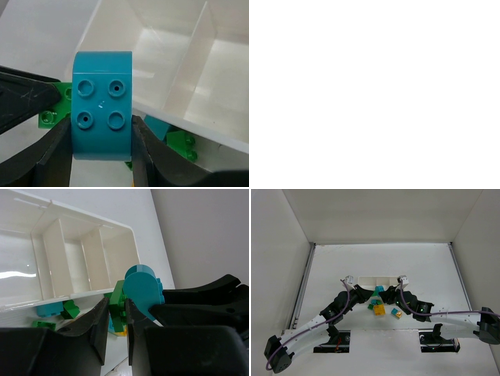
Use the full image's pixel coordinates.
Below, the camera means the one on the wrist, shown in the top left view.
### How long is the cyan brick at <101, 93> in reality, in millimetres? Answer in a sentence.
Based on the photo, the length of the cyan brick at <101, 93> is estimated at 57 mm.

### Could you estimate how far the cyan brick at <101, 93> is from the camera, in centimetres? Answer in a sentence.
The estimated depth of the cyan brick at <101, 93> from the camera is 13.7 cm.

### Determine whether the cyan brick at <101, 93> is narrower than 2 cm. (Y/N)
N

